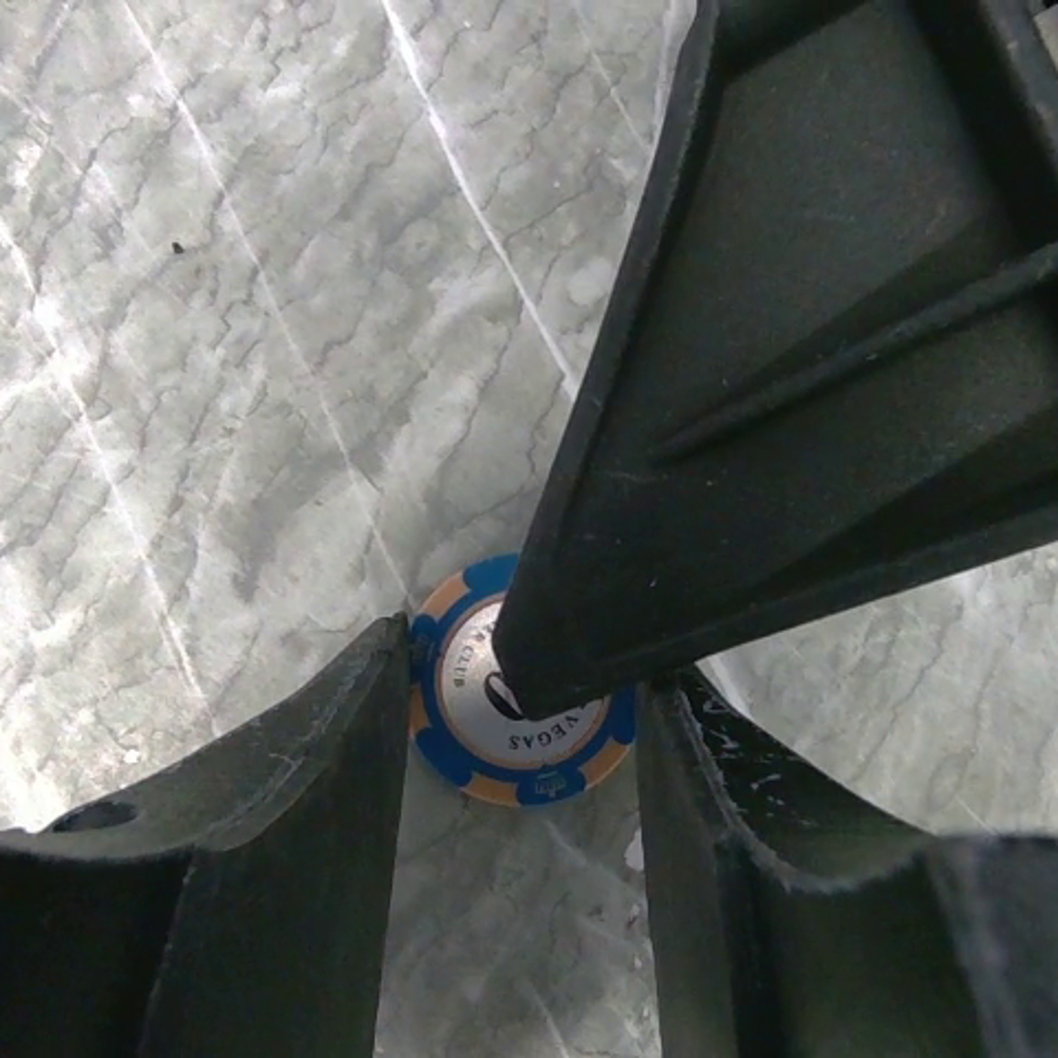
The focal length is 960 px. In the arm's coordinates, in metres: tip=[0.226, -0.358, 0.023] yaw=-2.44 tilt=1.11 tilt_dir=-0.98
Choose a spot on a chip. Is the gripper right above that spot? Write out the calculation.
Chip: at (521, 761)
Spot straight below the gripper: (529, 646)
Offset right in the image ≈ -0.001 m
Offset up in the image ≈ -0.018 m
Image right, in the arm's axes = (cos(yaw), sin(yaw)) = (cos(-2.44), sin(-2.44)) = (-0.764, -0.645)
Image up, in the arm's axes = (-sin(yaw), cos(yaw)) = (0.645, -0.764)
Move = offset right * image right + offset up * image up = -0.001 * (-0.764, -0.645) + (-0.018) * (0.645, -0.764) = (-0.011, 0.014) m
New position = tip + move = (0.226, -0.358) + (-0.011, 0.014) = (0.215, -0.344) m
Length of the move = sqrt((-0.011)^2 + 0.014^2) = 0.018 m
Lined up (within 0.02 m)? 0.018 < 0.02, so yes
